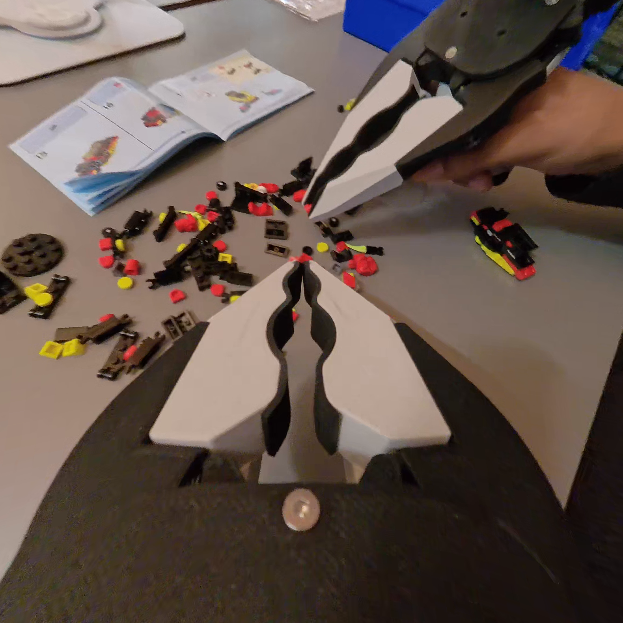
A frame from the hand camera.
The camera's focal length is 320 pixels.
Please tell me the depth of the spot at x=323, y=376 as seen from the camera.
3in
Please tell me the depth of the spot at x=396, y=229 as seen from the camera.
10in
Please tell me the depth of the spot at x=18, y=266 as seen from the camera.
8in
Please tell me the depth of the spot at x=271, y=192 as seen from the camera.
10in
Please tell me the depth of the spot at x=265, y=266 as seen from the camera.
9in
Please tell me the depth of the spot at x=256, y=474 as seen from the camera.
6in
